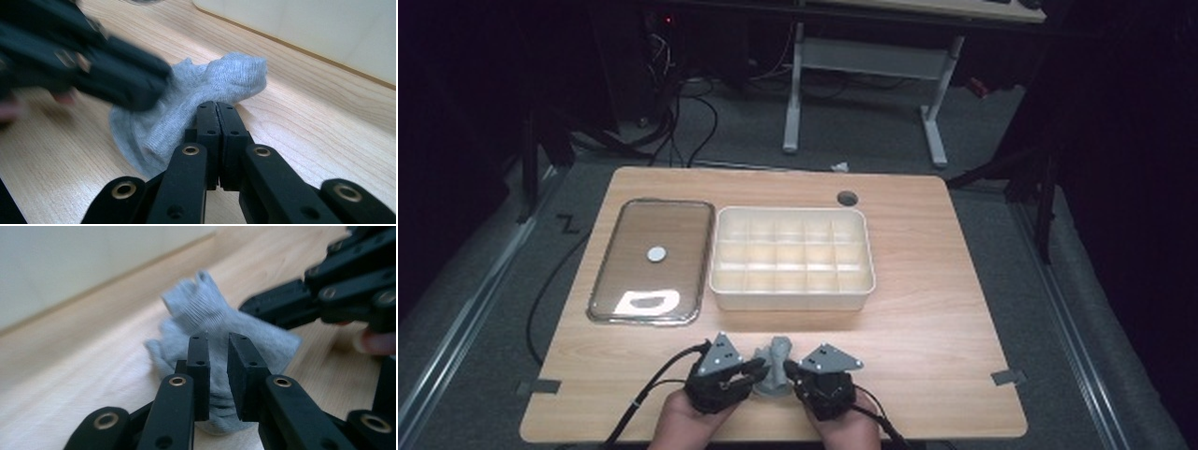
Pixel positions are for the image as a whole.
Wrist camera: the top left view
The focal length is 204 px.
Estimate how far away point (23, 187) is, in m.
0.127
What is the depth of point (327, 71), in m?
0.162
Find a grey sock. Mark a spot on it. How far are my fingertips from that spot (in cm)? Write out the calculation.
Where the fingertips would meet: at (213, 123), depth ≈ 11.2 cm
Grey sock: at (187, 106), depth ≈ 8.7 cm
Ahead = object depth − fingertip depth = 8.7 − 11.2 = -2.5 cm
Right of the fingertips ≈ -1.3 cm
Down from the fingertips ≈ -0.9 cm
Straight-line distance = √(ahead² + right² + down²) = √((-2.5)² + (-1.3)² + (-0.9)²) = 3.0 cm
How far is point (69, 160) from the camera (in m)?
0.135
